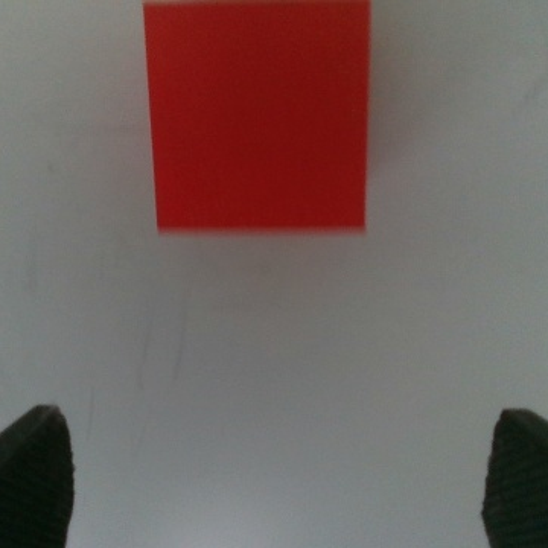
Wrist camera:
**Question:** Quick one: in the hand's frame, is the red cube up or down from the tool line, and how far?
[1] down 64 mm [2] up 64 mm
**Answer:** 2

**Question:** For alignment with the red cube, what lateral step should the arm take, in mm?
**Answer:** left 3 mm

**Question:** How far to go forward till I'm level with the red cube?
[1] 188 mm [2] 99 mm [3] 52 mm
**Answer:** 3

